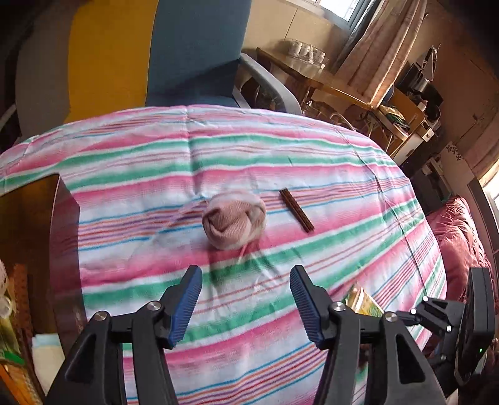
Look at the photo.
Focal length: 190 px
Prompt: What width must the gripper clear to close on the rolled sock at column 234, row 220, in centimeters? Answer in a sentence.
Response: From the image, the width of the rolled sock at column 234, row 220 is estimated at 5.9 cm.

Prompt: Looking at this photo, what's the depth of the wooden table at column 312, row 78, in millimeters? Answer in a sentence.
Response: Relative to the camera, the wooden table at column 312, row 78 sits at a depth of 568 mm.

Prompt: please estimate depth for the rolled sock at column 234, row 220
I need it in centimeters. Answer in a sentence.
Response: The rolled sock at column 234, row 220 has a depth from the camera of 15.8 cm.

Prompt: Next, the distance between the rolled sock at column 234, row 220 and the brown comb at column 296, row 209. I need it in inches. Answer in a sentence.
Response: The actual distance between the rolled sock at column 234, row 220 and the brown comb at column 296, row 209 is close to 3.9 in.

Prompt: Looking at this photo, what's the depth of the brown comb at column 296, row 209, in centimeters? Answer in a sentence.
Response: From the viewpoint of this photo, the brown comb at column 296, row 209 is 22.6 cm away.

